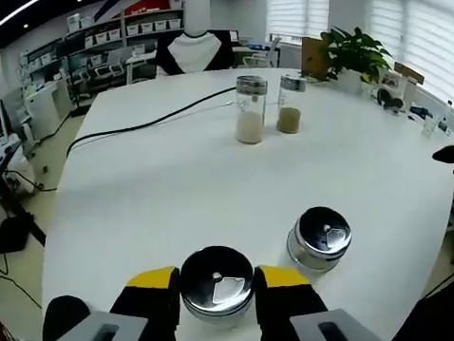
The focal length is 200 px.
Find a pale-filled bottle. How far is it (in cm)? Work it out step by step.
Pixel: (250, 110)
Edge pixels: (237, 109), (264, 109)
Span in the image = 264 - 237 = 27 px
Actual span ≈ 4.7 cm
Depth = focal length * actual span / span in the image = 200 * 4.7 / 27 = 34.8 cm
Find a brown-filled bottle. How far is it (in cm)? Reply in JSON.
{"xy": [291, 104], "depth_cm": 36.8}
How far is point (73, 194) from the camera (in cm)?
27.0
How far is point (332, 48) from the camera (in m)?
0.719
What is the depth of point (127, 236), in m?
0.217
